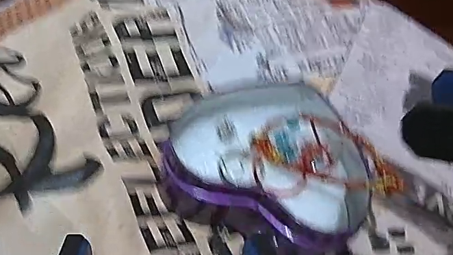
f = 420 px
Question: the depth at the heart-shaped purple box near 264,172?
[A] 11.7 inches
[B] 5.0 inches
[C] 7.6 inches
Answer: [C]

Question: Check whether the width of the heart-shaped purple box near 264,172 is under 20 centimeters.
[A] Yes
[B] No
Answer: [A]

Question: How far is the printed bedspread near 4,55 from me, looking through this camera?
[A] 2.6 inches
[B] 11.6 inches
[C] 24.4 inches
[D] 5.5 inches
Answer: [B]

